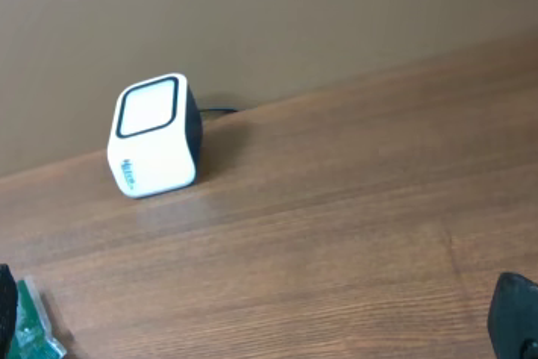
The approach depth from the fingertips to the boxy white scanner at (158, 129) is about 15 in.
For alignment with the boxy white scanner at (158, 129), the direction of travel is left.
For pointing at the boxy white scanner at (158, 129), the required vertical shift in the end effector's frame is down.
